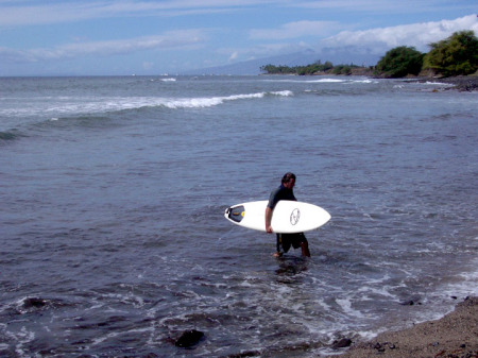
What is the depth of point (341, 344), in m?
5.45
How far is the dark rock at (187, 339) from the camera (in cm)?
562.5
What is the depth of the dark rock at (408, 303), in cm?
652.3
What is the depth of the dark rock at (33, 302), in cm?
653.5
